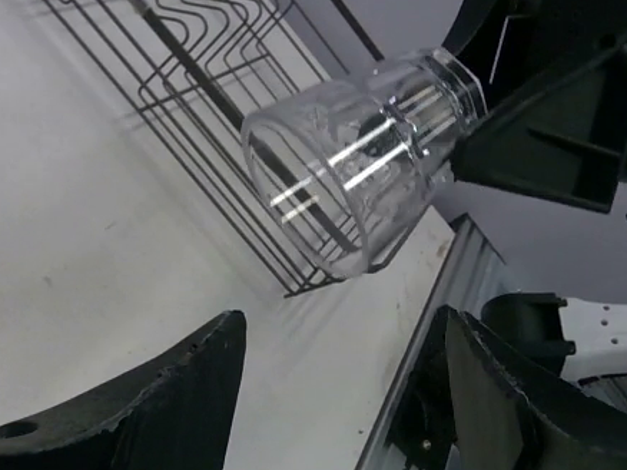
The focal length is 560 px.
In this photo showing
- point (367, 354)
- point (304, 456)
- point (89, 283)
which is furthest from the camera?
point (367, 354)

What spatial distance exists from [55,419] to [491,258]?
2.527ft

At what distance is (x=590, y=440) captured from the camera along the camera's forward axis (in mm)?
61

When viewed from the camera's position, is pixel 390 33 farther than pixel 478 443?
Yes

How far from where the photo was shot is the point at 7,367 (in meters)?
0.332

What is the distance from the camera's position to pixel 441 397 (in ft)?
1.760

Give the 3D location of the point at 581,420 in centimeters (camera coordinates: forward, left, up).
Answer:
(7.0, -3.6, -2.5)

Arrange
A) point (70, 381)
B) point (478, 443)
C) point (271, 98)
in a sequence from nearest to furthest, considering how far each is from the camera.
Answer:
point (478, 443), point (70, 381), point (271, 98)

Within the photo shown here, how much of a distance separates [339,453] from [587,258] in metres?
0.490

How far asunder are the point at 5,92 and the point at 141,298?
0.170m

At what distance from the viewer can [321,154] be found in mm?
176

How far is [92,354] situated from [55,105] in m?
0.189

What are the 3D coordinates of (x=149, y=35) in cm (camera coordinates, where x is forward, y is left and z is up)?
(53.0, 14.8, 18.1)

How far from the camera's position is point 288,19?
0.714 meters

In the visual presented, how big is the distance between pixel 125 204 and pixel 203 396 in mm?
348

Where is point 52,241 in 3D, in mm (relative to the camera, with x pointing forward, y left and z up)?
(383, 170, -5)

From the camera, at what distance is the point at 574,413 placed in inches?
2.87

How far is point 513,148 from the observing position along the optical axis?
0.679ft

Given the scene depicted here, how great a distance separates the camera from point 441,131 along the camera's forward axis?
0.195 metres

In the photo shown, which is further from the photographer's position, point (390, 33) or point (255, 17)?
point (390, 33)

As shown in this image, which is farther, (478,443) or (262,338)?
(262,338)

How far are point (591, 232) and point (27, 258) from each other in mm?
666

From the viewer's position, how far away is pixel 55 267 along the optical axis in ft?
1.235
